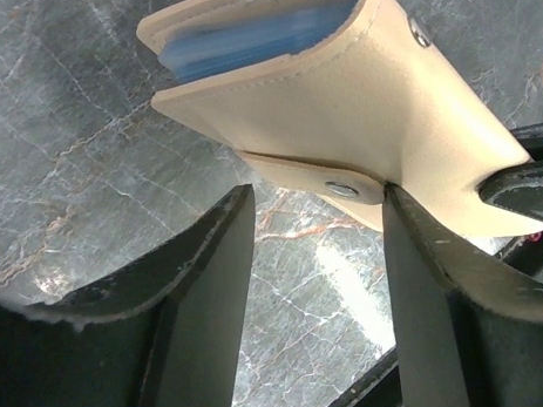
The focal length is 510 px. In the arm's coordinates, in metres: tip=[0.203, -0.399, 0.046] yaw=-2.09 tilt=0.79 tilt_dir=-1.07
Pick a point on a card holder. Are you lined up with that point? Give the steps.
Card holder: at (352, 115)
Spot straight below the gripper: (317, 198)
Gap right in the image ≈ -0.008 m (measured in the arm's xy plane; from this camera angle, the point appears right of the landing spot)
Gap up in the image ≈ 0.031 m
Image right, in the arm's axes = (cos(yaw), sin(yaw)) = (cos(-2.09), sin(-2.09)) = (-0.496, -0.868)
Image up, in the arm's axes = (-sin(yaw), cos(yaw)) = (0.868, -0.496)
Move = gap right × image right + gap up × image up = -0.008 × (-0.496, -0.868) + 0.031 × (0.868, -0.496) = (0.031, -0.008) m
Target = tip + move = (0.203, -0.399) + (0.031, -0.008) = (0.234, -0.407) m
Length of the move = √(0.031² + (-0.008)²) = 0.032 m
Lined up (within 0.02 m)? 0.032 ≥ 0.02, so no
